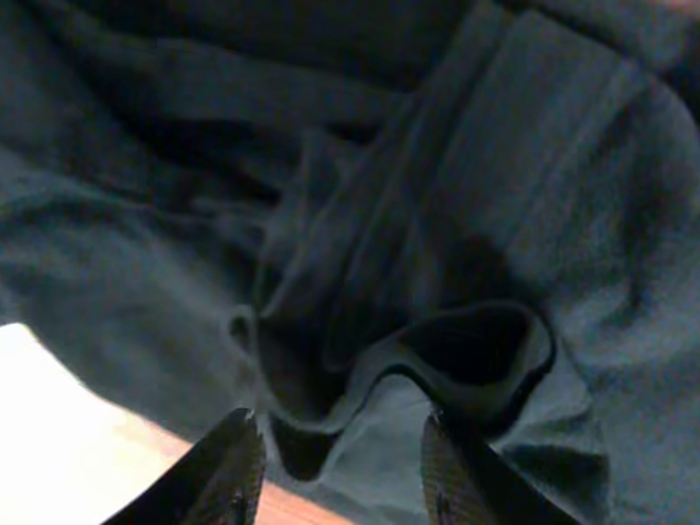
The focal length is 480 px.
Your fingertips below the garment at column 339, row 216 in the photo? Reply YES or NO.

YES

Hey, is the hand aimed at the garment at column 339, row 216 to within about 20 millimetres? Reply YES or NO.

NO

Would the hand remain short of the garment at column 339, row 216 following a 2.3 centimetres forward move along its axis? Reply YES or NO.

YES

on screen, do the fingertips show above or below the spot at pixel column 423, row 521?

above

